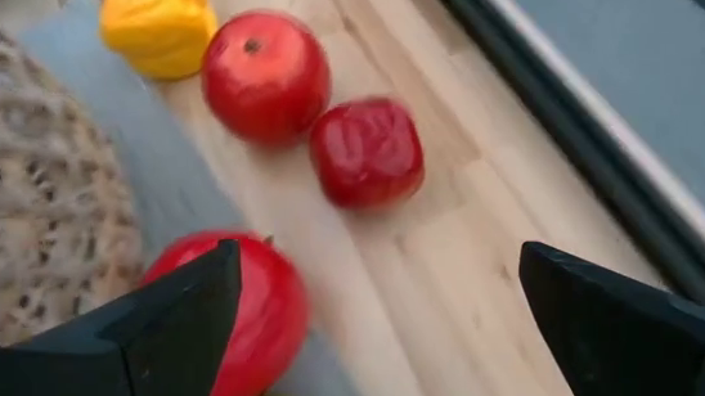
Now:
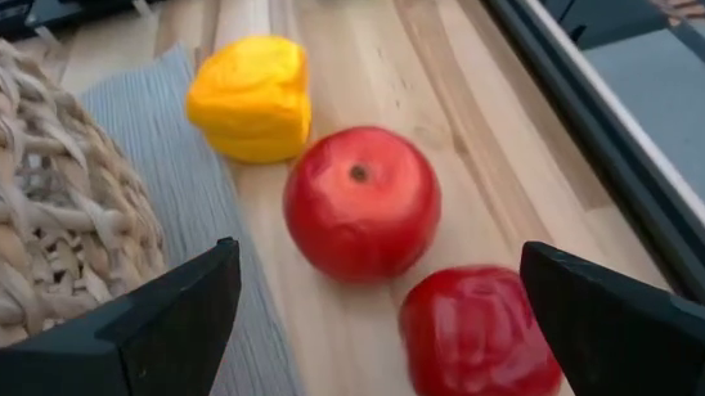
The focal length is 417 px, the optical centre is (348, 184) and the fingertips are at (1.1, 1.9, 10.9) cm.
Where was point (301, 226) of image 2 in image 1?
[216, 100]
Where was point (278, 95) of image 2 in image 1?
[179, 6]
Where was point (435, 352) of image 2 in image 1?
[331, 162]
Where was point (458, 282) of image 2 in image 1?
[342, 111]
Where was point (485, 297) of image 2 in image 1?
[361, 117]
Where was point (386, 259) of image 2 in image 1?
[291, 115]
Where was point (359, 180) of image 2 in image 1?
[252, 51]
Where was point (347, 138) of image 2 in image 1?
[239, 22]
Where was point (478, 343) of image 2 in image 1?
[359, 147]
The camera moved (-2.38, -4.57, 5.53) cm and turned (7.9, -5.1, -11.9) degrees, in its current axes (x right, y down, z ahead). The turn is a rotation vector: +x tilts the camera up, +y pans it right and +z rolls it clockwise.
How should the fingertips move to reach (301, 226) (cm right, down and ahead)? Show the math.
In image 1: (216, 100)
Lens distortion: small
Without the rotation = (216, 100) rotated by (-7.9, 5.1, 11.9) degrees = (271, 139)
Parallax in y = 139 − 226 = -87 px
Pixels from centre = 139 − 184 = -45 px
Depth = (focal length × move down − pixels from centre × move ahead) ÷ parallax = (417 × (-4.57) − (-45) × 5.53) ÷ (-87) = (-1905.69 − (-248.85)) ÷ (-87) = -1656.84 ÷ (-87) = 19.0 cm
Right of the camera = (x − centre x) × depth ÷ focal length = (301 − 348) × 19.0 ÷ 417 = -2.1 cm
Down from the camera = (y − centre y) × depth ÷ focal length = (226 − 184) × 19.0 ÷ 417 = 1.9 cm
From the fingertips = (right, down, depth) − fingertips = (-2.1, 1.9, 19.0) − (1.1, 1.9, 10.9) = (-3.2, 0.0, 8.1) cm
Between the fingers? no
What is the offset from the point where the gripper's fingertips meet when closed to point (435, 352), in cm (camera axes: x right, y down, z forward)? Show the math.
In image 1: (331, 162)
Lens distortion: small
Without the rotation = (331, 162) rotated by (-7.9, 5.1, 11.9) degrees = (367, 220)
Parallax in y = 220 − 352 = -132 px
Pixels from centre = 220 − 184 = 36 px
Depth = (focal length × move down − pixels from centre × move ahead) ÷ parallax = (417 × (-4.57) − 36 × 5.53) ÷ (-132) = (-1905.69 − 199.08) ÷ (-132) = -2104.77 ÷ (-132) = 15.9 cm
Right of the camera = (x − centre x) × depth ÷ focal length = (435 − 348) × 15.9 ÷ 417 = 3.3 cm
Down from the camera = (y − centre y) × depth ÷ focal length = (352 − 184) × 15.9 ÷ 417 = 6.4 cm
From the fingertips = (right, down, depth) − fingertips = (3.3, 6.4, 15.9) − (1.1, 1.9, 10.9) = (2.2, 4.5, 5.0) cm
Between the fingers? no
